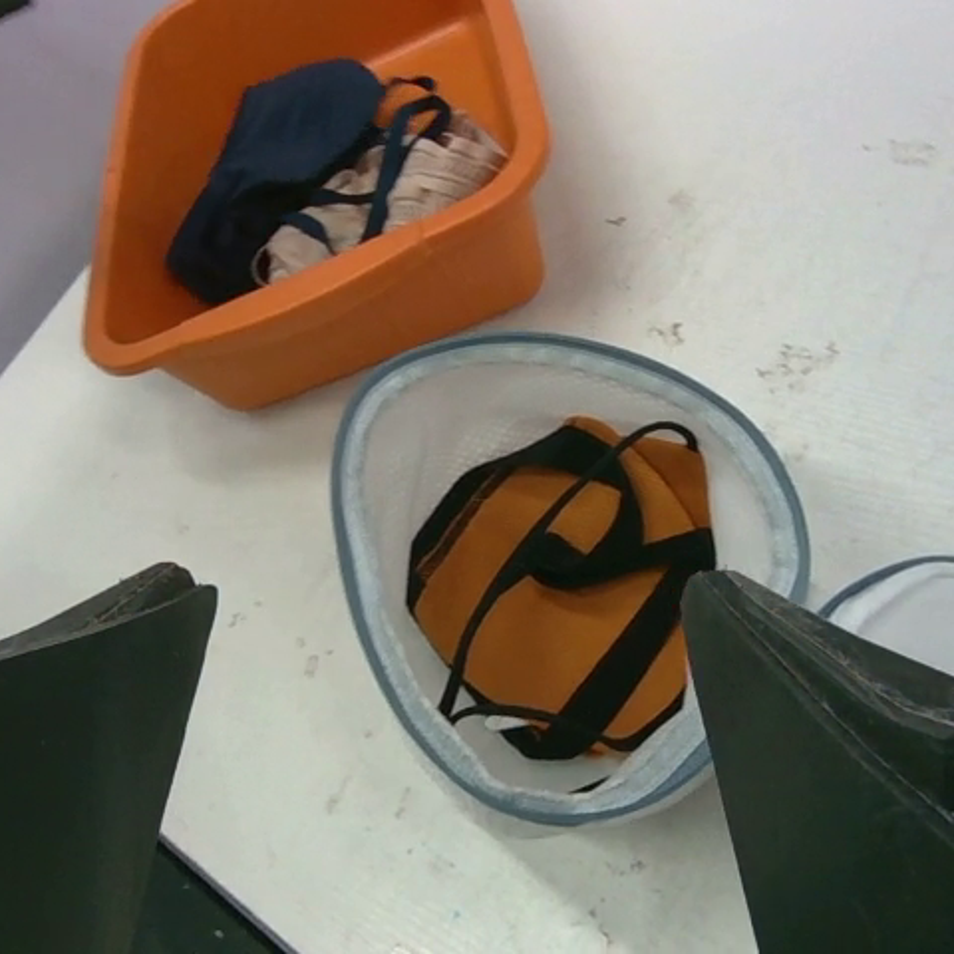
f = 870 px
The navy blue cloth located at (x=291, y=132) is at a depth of 606 millimetres.
